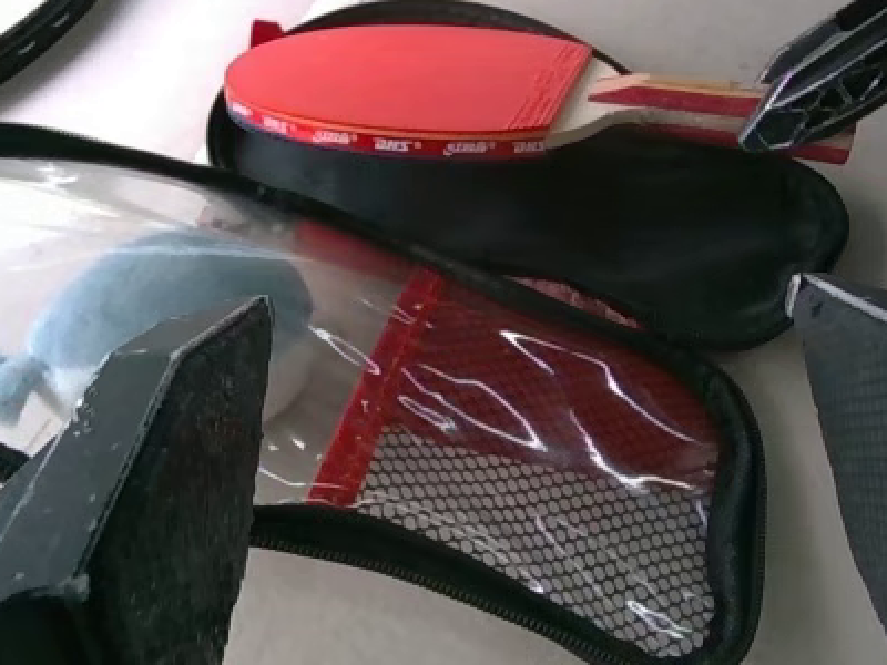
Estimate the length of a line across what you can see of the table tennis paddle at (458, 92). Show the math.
Actual span ≈ 19.2 cm
Edge pixels: (226, 80), (756, 108)
Span in the image = √((756 − 226)² + (108 − 80)²) = 531 px
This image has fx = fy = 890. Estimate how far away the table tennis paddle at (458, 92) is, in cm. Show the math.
Distance = focal length × actual span ÷ span in the image = 890 × 19.2 ÷ 531 = 32.2 cm
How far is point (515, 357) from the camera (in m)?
0.28
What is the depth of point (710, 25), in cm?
41.9
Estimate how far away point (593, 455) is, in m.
0.27
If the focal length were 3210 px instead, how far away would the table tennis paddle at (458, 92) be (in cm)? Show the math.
Distance = focal length × actual span ÷ span in the image = 3210 × 19.2 ÷ 531 = 116.1 cm
